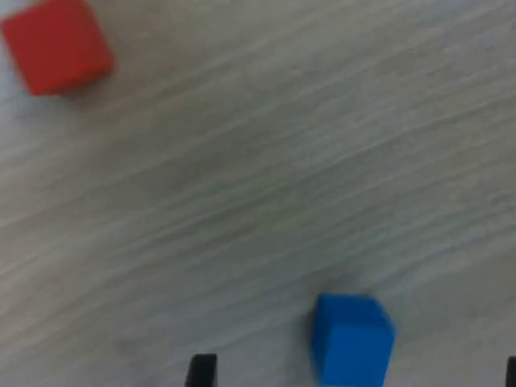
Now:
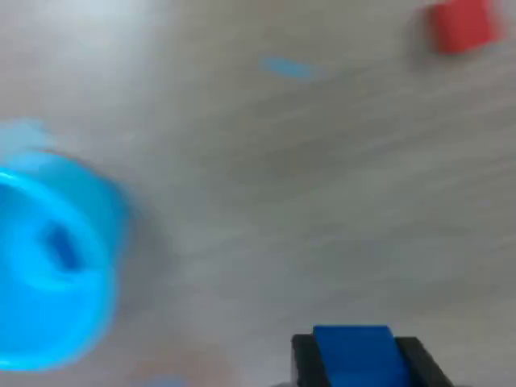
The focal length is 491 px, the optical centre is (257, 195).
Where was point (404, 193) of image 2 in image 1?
[65, 296]
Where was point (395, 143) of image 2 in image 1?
[31, 226]
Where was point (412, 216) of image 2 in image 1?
[86, 326]
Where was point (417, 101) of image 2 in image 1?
[47, 165]
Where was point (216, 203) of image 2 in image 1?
out of view
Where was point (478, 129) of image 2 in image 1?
[148, 196]
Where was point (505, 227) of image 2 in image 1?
[223, 327]
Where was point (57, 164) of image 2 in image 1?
out of view
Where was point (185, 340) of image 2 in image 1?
out of view
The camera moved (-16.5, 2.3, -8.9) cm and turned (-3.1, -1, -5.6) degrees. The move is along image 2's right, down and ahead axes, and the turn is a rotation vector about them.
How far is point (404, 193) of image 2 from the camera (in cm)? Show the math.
In image 1: (65, 296)
Lens distortion: small
Without the rotation = (65, 296) rotated by (3.1, 1, 5.6) degrees = (69, 250)
Shift in x = 69 - 404 = -335 px
Pixels from centre = 69 - 257 = -188 px
Depth = (focal length · move right - pixels from centre · move ahead) / shift = (491 · (-16.5) - (-188) · (-8.9)) / (-335) = (-8101.5 - 1673.2) / (-335) = -9774.7 / (-335) = 29.2 cm
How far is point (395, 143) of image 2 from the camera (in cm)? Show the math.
In image 1: (31, 226)
Lens distortion: small
Without the rotation = (31, 226) rotated by (3.1, 1, 5.6) degrees = (41, 178)
Shift in x = 41 - 395 = -354 px
Pixels from centre = 41 - 257 = -216 px
Depth = (focal length · move right - pixels from centre · move ahead) / shift = (491 · (-16.5) - (-216) · (-8.9)) / (-354) = (-8101.5 - 1922.4) / (-354) = -10023.9 / (-354) = 28.3 cm
